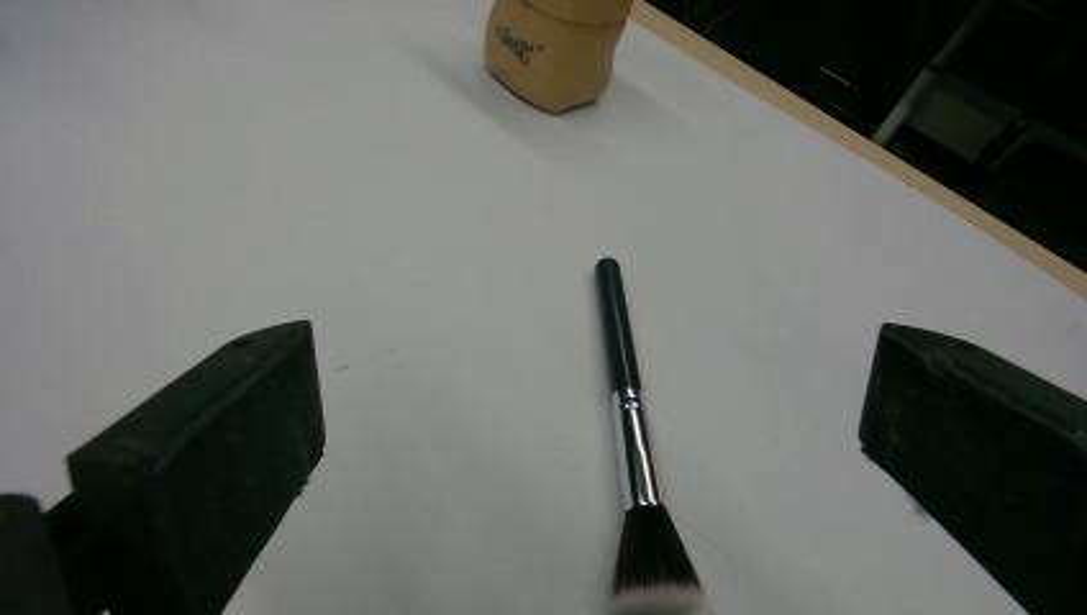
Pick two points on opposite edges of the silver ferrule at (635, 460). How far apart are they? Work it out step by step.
Actual span ≈ 4.2 cm
Endpoints: (624, 391), (642, 502)
Span in pixels = sqrt((642 - 624)^2 + (502 - 391)^2) = 112 px
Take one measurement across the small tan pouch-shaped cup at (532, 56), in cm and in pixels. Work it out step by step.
Actual span ≈ 8.0 cm
Endpoints: (485, 56), (611, 56)
Span in pixels = 611 - 485 = 126 px
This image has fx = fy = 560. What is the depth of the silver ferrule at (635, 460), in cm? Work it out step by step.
Distance = focal length * actual span / span in pixels = 560 * 4.2 / 112 = 21.0 cm
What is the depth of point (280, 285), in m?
0.22
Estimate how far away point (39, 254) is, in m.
0.21
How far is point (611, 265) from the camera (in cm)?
25.7
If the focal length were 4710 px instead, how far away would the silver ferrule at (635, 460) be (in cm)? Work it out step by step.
Distance = focal length * actual span / span in pixels = 4710 * 4.2 / 112 = 176.6 cm
